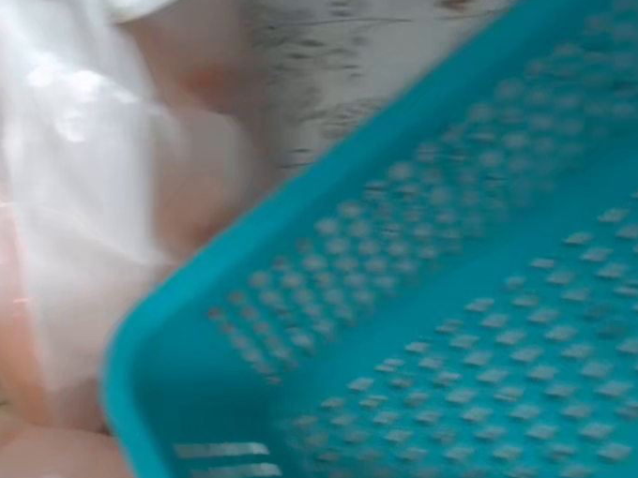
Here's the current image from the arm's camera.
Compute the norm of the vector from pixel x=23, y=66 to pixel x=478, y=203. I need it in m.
0.194 m

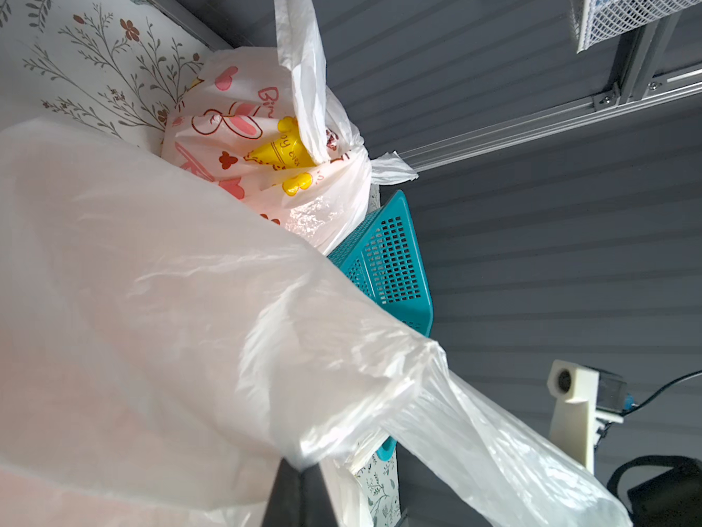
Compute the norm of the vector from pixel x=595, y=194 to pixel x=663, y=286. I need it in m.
0.173 m

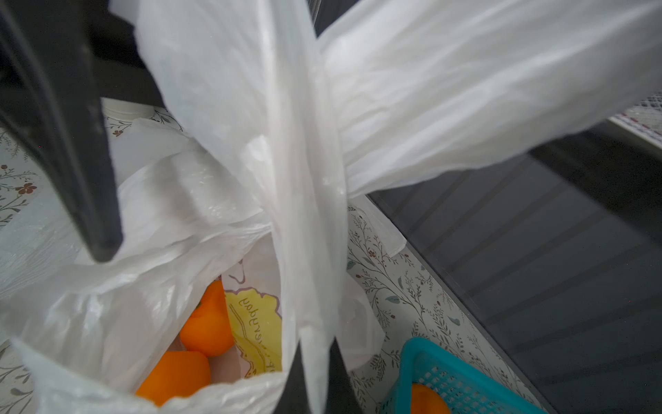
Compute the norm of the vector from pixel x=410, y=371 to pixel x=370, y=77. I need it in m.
0.278 m

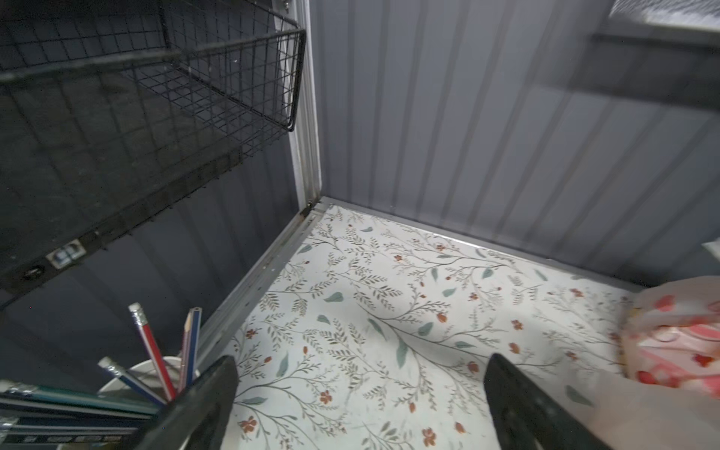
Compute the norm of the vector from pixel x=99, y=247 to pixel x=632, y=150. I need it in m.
0.607 m

